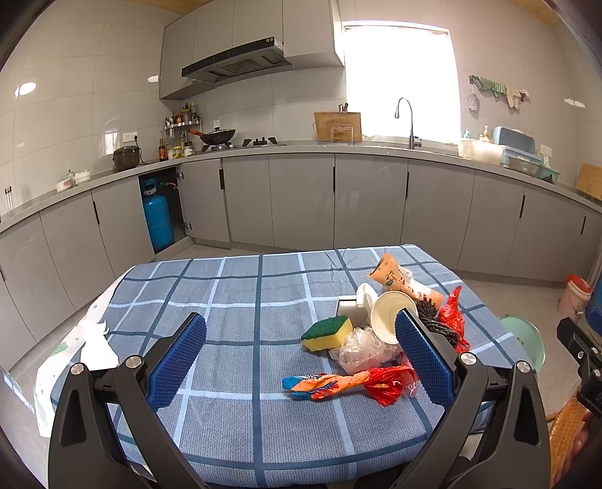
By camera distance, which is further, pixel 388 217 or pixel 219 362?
pixel 388 217

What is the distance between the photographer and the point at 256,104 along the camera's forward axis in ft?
5.971

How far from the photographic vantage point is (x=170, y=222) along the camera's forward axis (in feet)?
5.914

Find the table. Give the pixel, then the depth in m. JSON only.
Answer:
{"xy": [233, 432], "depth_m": 0.210}

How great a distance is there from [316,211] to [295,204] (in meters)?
0.143

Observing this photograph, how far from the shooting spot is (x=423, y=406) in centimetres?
22.3

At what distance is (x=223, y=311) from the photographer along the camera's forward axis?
1.425ft

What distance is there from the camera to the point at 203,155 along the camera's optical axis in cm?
155.5

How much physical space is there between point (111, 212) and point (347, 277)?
4.891ft

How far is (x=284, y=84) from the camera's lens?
1660mm

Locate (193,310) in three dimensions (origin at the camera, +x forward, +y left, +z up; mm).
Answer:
(431, 216, -132)

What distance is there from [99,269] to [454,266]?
7.545ft

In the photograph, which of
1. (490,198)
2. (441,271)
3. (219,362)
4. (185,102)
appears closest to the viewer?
(219,362)

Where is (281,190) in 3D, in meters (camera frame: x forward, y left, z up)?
(1.476, 0.112, 0.366)

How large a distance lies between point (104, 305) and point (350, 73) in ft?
6.765

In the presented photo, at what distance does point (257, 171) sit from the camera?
4.850ft

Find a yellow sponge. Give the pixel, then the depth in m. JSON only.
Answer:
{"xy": [326, 333], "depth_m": 0.304}

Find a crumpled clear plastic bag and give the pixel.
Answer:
(363, 350)

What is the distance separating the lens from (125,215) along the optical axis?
4.105ft

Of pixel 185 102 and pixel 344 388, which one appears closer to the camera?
pixel 344 388
